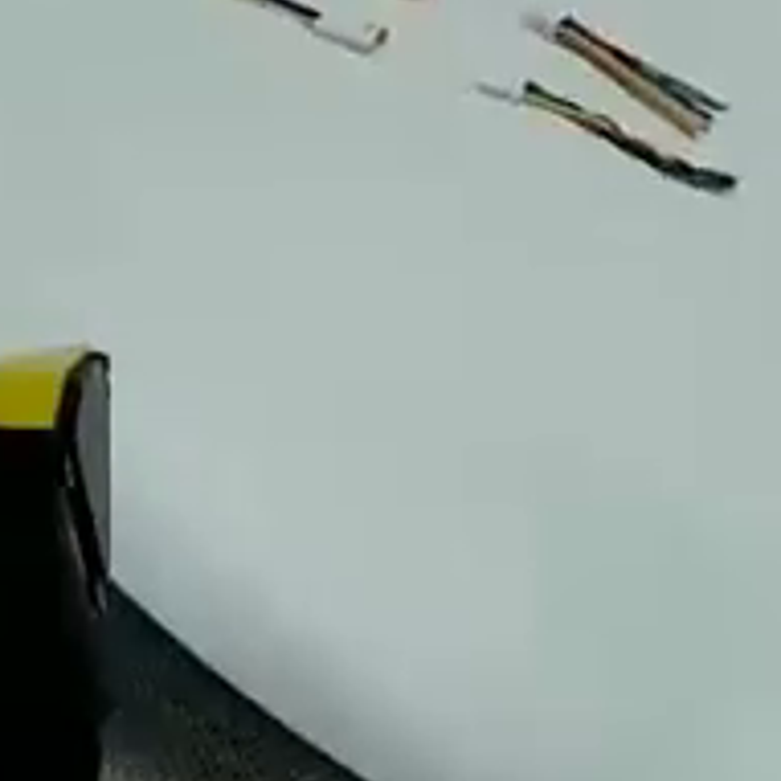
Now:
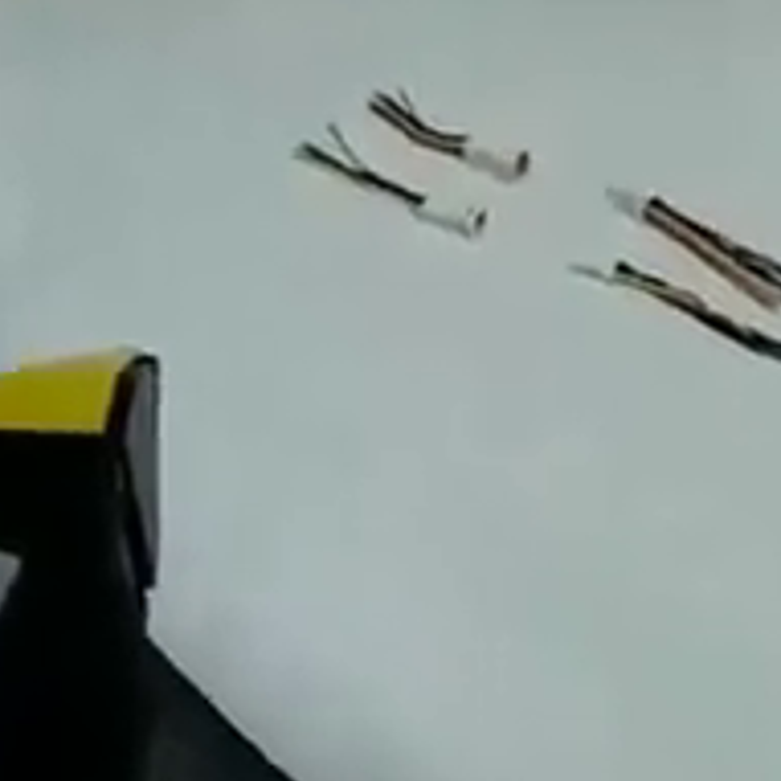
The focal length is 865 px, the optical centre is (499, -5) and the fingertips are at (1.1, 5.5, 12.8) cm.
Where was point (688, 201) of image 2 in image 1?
[601, 25]
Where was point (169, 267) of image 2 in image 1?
[52, 91]
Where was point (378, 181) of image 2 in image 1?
out of view
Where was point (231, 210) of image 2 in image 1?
[117, 29]
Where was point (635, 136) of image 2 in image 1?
out of view
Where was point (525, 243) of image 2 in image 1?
[428, 61]
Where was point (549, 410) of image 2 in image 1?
[455, 237]
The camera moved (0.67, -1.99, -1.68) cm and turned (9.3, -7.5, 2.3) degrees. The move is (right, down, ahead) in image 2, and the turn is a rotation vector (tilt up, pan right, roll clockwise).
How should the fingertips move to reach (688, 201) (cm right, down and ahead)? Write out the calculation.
In image 1: (601, 25)
Lens distortion: too large to triangulate
Depth ≈ 32.7 cm
Right of the camera ≈ 7.4 cm
Down from the camera ≈ 8.1 cm
Offset = (right, down, depth) - fingertips = (7.4, 8.1, 32.7) - (1.1, 5.5, 12.8) = (6.3, 2.6, 19.9) cm
Is that point where the fingertips would close? no
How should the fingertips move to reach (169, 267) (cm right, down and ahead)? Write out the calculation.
In image 1: (52, 91)
Lens distortion: too large to triangulate
Depth ≈ 32.0 cm
Right of the camera ≈ -13.3 cm
Down from the camera ≈ 11.0 cm
Offset = (right, down, depth) - fingertips = (-13.3, 11.0, 32.0) - (1.1, 5.5, 12.8) = (-14.4, 5.5, 19.2) cm
Is that point where the fingertips would close? no
